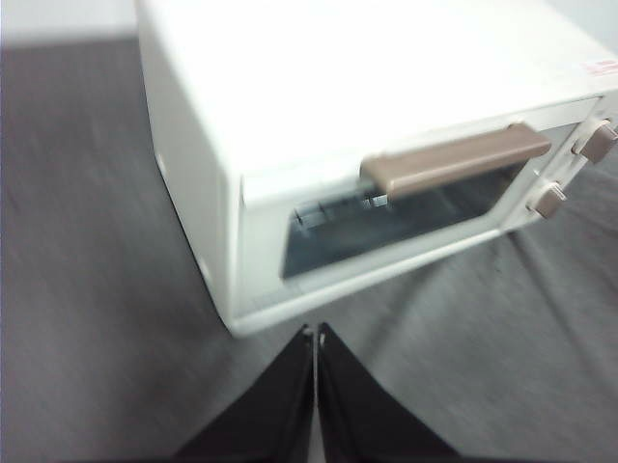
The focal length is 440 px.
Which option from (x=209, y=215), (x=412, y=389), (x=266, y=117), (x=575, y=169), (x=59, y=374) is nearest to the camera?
(x=266, y=117)

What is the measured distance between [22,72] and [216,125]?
0.48m

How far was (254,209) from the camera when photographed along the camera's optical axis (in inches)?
9.92

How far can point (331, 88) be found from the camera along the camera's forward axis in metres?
0.27

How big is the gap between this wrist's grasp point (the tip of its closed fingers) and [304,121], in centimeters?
15.5

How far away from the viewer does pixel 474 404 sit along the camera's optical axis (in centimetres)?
37.7

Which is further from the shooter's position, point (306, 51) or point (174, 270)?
point (174, 270)

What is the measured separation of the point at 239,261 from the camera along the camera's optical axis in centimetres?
28.7

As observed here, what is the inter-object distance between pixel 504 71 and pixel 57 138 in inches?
18.43

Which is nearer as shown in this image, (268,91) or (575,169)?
(268,91)

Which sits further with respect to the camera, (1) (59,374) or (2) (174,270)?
(2) (174,270)

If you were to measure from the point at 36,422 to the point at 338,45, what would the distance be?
1.126ft

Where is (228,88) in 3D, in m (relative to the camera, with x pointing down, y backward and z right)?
(-0.084, -0.255, -0.051)

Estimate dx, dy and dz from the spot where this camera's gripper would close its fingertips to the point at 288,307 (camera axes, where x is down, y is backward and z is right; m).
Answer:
(0.035, -0.250, -0.025)

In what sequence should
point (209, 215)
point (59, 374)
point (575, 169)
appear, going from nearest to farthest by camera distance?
point (209, 215) < point (59, 374) < point (575, 169)

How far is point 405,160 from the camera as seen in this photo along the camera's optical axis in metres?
0.26

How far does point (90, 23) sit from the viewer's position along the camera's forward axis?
621 millimetres

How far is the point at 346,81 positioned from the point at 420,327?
0.25 m

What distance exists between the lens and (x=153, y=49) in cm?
31.9

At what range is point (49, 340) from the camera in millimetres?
353

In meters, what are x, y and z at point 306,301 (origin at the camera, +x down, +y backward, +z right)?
(0.061, -0.381, -0.008)

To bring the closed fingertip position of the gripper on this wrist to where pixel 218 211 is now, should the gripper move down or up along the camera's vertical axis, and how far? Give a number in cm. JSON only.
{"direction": "up", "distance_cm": 4.2}

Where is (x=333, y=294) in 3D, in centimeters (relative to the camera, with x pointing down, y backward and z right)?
(6.1, -42.7, 1.7)

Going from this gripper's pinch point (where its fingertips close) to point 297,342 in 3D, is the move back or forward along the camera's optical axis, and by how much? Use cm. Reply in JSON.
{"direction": "back", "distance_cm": 1.9}

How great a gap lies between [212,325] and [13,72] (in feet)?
1.47

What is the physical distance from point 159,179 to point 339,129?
30.3cm

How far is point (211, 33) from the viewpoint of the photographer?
0.29 metres
